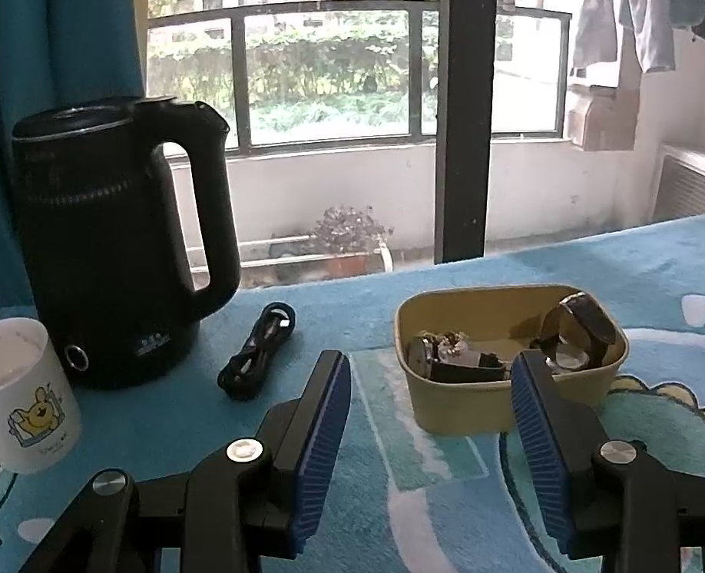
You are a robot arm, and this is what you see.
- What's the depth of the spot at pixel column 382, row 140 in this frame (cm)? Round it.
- 194 centimetres, roughly.
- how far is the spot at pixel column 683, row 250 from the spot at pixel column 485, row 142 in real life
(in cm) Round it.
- 30 centimetres
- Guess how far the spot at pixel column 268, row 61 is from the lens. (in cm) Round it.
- I'd say 174 centimetres.
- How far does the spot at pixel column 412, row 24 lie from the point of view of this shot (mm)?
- I'd say 1727 millimetres.
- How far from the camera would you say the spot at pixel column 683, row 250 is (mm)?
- Looks like 489 millimetres.
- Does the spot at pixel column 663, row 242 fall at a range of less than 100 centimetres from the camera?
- Yes.
